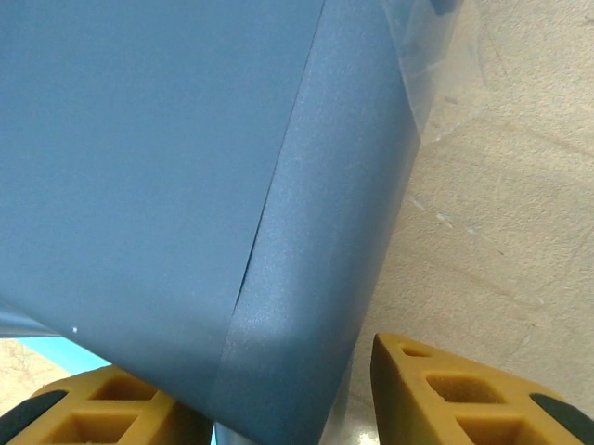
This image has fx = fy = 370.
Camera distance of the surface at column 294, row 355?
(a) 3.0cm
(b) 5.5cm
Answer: b
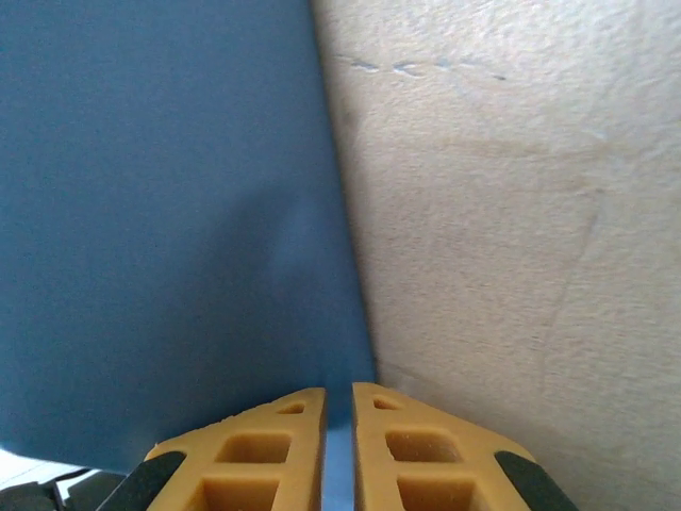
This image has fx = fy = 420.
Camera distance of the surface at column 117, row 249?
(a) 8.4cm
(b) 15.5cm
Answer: a
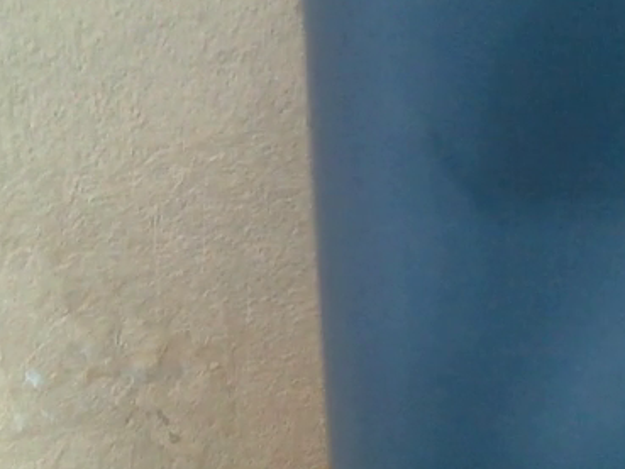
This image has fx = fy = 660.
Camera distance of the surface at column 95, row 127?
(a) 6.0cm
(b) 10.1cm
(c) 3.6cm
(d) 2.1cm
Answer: b
